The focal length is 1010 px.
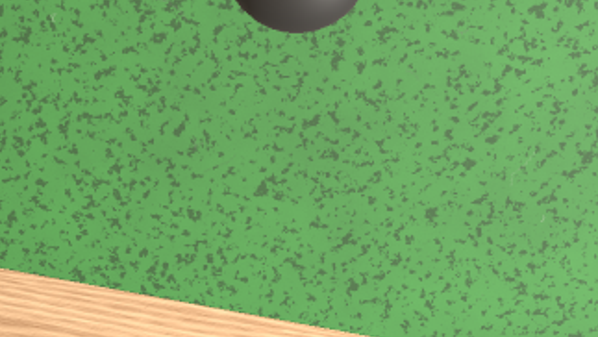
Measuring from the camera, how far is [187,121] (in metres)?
0.414

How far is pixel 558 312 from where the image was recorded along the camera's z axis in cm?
47.7

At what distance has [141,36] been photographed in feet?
1.294

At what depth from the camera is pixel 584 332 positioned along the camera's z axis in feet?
1.587

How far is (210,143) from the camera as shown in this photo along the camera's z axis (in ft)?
1.376

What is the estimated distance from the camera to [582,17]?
1.341 ft

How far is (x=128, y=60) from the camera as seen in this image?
399 mm

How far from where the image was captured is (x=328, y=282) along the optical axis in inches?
18.02
